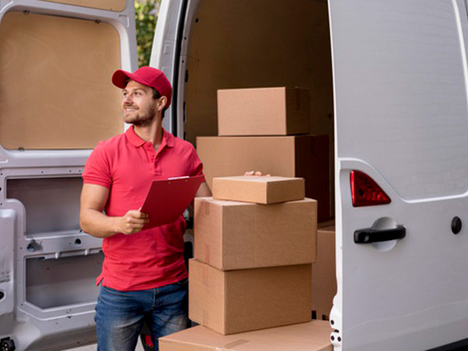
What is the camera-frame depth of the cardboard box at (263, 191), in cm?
310.0
